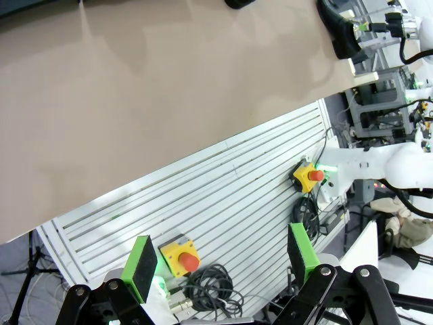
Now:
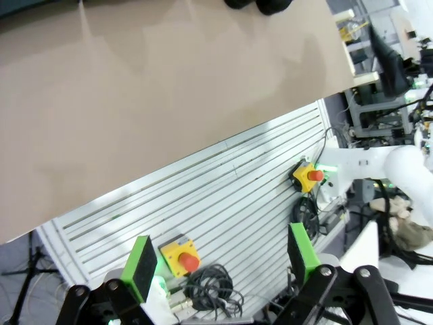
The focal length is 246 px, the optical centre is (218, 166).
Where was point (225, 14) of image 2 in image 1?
[225, 14]
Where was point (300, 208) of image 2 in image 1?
[300, 208]
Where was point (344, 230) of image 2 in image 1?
[344, 230]
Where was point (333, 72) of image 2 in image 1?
[334, 72]
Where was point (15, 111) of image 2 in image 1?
[14, 111]
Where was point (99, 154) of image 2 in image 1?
[98, 154]
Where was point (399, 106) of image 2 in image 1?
[400, 106]
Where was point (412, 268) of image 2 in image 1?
[413, 268]
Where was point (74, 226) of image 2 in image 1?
[73, 226]
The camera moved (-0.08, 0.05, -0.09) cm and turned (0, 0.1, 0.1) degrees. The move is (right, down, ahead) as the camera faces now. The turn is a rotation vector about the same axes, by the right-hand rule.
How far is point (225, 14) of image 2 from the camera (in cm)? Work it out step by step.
Match in image 1: (225, 14)
Lens distortion: too large to triangulate
Depth ≈ 51.1 cm
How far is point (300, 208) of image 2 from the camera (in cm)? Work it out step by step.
Match in image 1: (300, 208)
Lens distortion: small
Corrected for the turn = (300, 208) rotated by (0, -0.1, -0.1) degrees = (300, 208)
Shift in x = 300 − 300 = 0 px, too small to triangulate
Depth ≈ 82.0 cm
